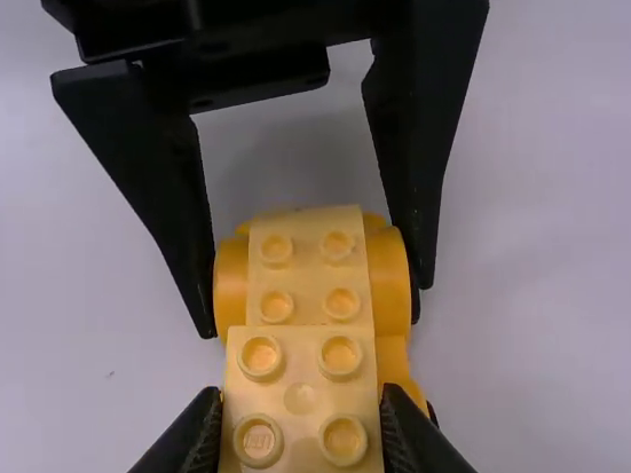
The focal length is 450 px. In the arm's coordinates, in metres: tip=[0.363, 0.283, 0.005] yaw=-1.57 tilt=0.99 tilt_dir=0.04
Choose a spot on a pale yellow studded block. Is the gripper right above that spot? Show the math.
Pale yellow studded block: pixel (299, 450)
Going straight down, the gripper lands at: (303, 412)
Gap right in the image ≈ 0.000 m
Gap up in the image ≈ -0.009 m
Image right, in the arm's axes = (cos(yaw), sin(yaw)) = (cos(-1.57), sin(-1.57)) = (0.001, -1.000)
Image up, in the arm's axes = (-sin(yaw), cos(yaw)) = (1.000, 0.001)
Move = gap right × image right + gap up × image up = 0.000 × (0.001, -1.000) + (-0.009) × (1.000, 0.001) = (-0.009, 0.000) m
Target = tip + move = (0.363, 0.283) + (-0.009, 0.000) = (0.354, 0.283) m
Length of the move = √((-0.009)² + 0.000²) = 0.009 m
Lined up (within 0.02 m)? 0.009 < 0.02, so yes
